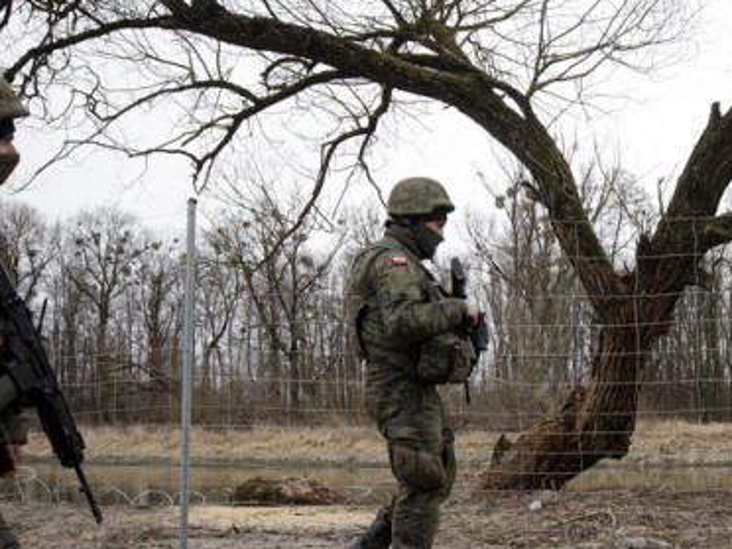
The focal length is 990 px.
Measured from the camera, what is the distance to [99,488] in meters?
10.2

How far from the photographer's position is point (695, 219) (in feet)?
28.0

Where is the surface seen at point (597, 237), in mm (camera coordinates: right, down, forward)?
(2240, -361, 9316)

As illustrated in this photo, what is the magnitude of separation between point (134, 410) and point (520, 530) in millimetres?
3081

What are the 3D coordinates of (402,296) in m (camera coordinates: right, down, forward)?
(0.19, 0.10, 4.56)

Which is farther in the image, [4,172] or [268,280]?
[268,280]

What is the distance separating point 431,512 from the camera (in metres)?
4.61

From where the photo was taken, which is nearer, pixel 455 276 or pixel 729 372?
pixel 455 276

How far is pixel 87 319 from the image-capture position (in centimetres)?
883

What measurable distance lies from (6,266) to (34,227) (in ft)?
112

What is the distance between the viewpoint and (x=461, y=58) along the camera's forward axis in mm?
10208

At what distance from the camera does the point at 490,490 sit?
368 inches

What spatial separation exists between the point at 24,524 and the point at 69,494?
9.21 feet

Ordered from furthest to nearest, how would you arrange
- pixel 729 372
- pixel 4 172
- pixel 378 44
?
pixel 378 44
pixel 729 372
pixel 4 172

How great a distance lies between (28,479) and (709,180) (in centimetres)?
771

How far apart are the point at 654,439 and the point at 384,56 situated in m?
4.80

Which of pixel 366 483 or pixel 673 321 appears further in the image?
pixel 366 483

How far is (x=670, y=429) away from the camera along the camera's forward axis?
769 centimetres

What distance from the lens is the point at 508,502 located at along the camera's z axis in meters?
8.71

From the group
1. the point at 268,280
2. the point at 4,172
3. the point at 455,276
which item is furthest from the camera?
the point at 268,280

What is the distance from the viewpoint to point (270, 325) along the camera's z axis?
7397 mm

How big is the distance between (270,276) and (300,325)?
1.78 meters

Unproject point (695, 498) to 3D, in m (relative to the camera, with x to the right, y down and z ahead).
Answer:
(2.83, 1.94, 8.09)
